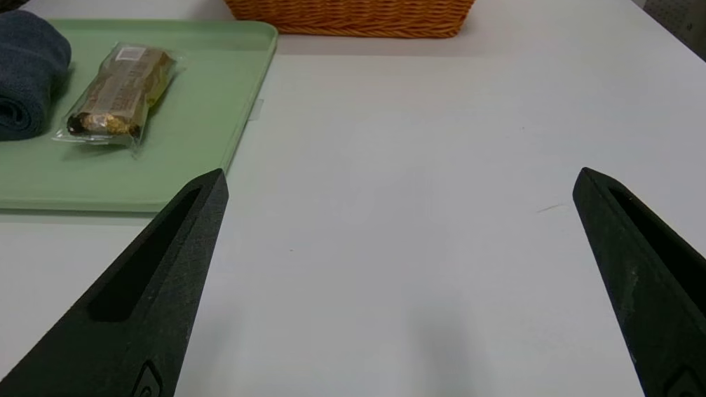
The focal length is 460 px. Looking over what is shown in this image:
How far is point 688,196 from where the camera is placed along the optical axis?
276mm

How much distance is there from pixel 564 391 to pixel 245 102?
287mm

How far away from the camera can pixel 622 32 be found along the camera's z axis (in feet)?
1.531

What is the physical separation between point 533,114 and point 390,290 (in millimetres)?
203

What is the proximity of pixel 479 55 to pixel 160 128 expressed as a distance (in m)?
0.286

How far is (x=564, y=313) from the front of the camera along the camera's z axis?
0.213m

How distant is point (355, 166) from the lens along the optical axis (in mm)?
298

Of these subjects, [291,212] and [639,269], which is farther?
[291,212]

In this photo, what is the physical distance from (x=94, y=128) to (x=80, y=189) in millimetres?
40

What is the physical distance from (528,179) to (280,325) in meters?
0.179

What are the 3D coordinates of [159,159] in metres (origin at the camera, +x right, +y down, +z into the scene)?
(-0.128, -0.026, 0.302)

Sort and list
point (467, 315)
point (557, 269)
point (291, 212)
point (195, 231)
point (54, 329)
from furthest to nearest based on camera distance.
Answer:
point (291, 212) > point (557, 269) > point (467, 315) > point (195, 231) > point (54, 329)

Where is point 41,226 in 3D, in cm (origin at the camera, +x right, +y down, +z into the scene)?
(-17.6, 1.6, 25.7)

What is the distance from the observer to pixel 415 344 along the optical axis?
7.92 inches

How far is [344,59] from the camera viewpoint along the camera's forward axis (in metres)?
0.414

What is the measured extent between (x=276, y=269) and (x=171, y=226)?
0.144 m

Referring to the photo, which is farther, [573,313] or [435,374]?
[573,313]

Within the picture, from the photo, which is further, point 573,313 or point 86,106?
point 86,106

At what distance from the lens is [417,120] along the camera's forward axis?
1.113 ft

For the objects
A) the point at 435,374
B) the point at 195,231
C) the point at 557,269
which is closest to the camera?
the point at 195,231

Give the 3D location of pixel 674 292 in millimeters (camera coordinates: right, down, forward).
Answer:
(55, 16, 76)

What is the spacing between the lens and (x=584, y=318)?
0.210 metres

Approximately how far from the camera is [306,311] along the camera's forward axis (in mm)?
215
